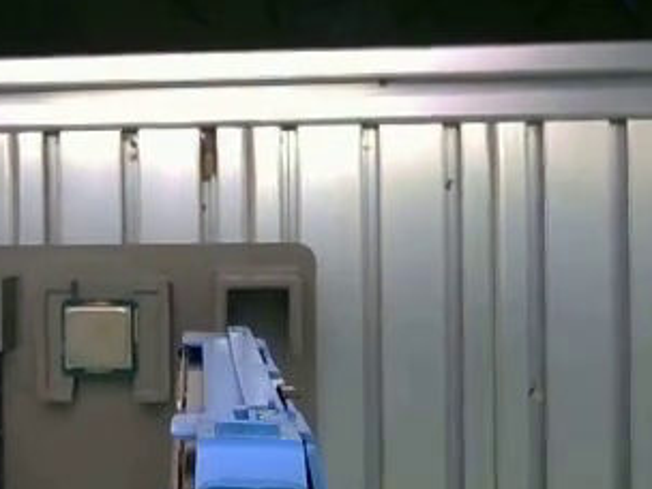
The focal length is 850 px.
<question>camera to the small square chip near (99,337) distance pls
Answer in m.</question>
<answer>0.398</answer>
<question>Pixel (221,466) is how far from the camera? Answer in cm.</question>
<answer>13.2</answer>
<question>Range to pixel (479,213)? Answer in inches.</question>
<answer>17.1</answer>
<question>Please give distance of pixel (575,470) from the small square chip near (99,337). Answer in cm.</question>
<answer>24.0</answer>
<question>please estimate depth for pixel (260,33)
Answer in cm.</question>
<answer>124.2</answer>
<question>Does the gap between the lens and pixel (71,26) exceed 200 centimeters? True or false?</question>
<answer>false</answer>
